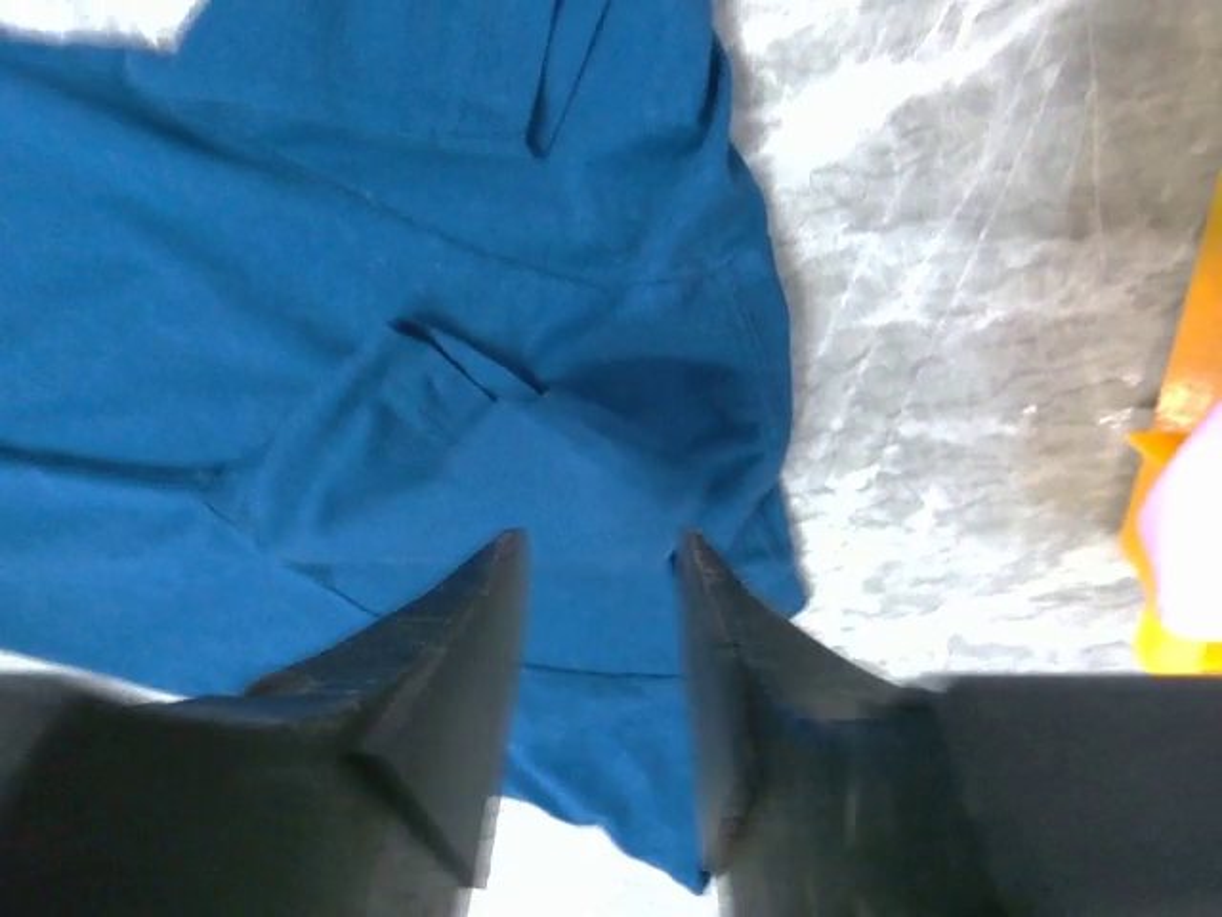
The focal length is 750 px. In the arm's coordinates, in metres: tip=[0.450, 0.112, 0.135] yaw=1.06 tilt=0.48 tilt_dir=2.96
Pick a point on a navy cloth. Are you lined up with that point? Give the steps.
Navy cloth: at (379, 285)
Going straight down, the gripper lands at: (668, 378)
Offset right in the image ~ -0.096 m
Offset up in the image ~ 0.029 m
Image right, in the arm's axes = (cos(yaw), sin(yaw)) = (cos(1.06), sin(1.06)) = (0.489, 0.872)
Image up, in the arm's axes = (-sin(yaw), cos(yaw)) = (-0.872, 0.489)
Move = offset right * image right + offset up * image up = -0.096 * (0.489, 0.872) + 0.029 * (-0.872, 0.489) = (-0.072, -0.070) m
Target = tip + move = (0.450, 0.112) + (-0.072, -0.070) = (0.378, 0.042) m
Distance to move = sqrt((-0.072)**2 + (-0.070)**2) = 0.100 m
Lined up (within 0.02 m)? 0.100 >= 0.02, so no
